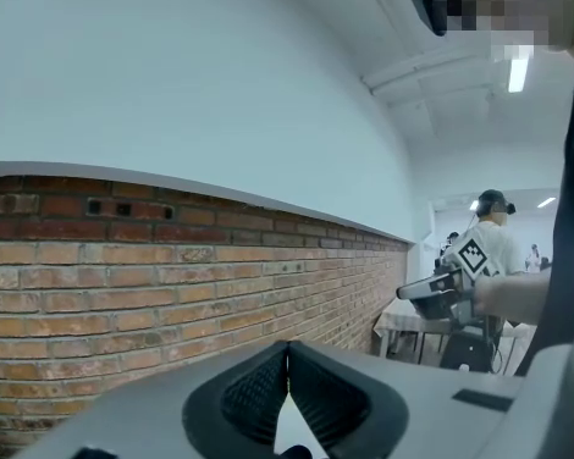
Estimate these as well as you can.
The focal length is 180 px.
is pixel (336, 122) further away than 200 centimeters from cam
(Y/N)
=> N
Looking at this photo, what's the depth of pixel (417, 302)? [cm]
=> 30.5
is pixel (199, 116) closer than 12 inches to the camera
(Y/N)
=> N
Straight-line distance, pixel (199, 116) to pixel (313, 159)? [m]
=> 0.448
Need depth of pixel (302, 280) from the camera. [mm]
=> 820
